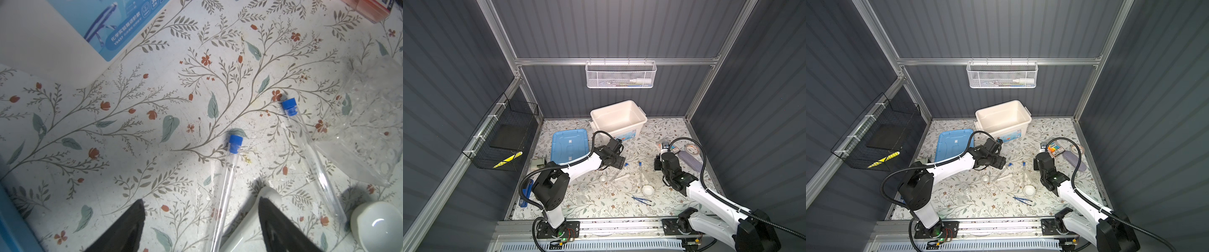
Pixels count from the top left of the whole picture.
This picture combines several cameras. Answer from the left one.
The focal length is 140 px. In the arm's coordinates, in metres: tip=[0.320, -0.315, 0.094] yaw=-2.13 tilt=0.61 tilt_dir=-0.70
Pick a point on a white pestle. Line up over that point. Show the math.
White pestle: pixel (251, 223)
Where the gripper would land: (193, 180)
Offset right in the picture: about 0.064 m
Offset up in the picture: about -0.042 m
Picture right, in the arm's axes = (cos(yaw), sin(yaw)) = (cos(-2.13), sin(-2.13)) = (-0.531, -0.848)
Picture up, in the arm's axes = (-sin(yaw), cos(yaw)) = (0.848, -0.531)
Move = offset right * picture right + offset up * picture up = 0.064 * (-0.531, -0.848) + (-0.042) * (0.848, -0.531) = (-0.070, -0.032) m
Goal = tip + move = (0.320, -0.315) + (-0.070, -0.032) = (0.250, -0.347) m
Distance to move = sqrt((-0.070)^2 + (-0.032)^2) = 0.077 m
Lined up before the move (within 0.02 m)? 0.077 >= 0.02, so no
